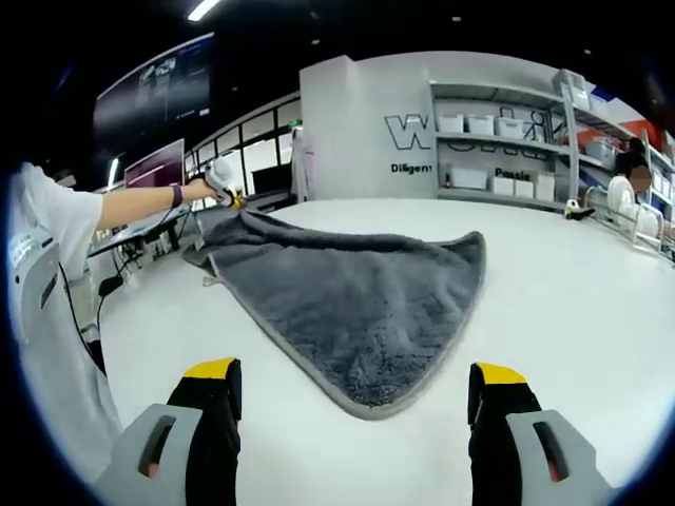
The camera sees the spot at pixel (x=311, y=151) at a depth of 9 feet.
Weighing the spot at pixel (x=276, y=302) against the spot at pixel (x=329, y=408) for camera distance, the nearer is the spot at pixel (x=329, y=408).
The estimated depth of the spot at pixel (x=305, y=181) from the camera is 9 feet.
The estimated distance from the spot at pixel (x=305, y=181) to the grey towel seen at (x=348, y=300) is 9 feet.
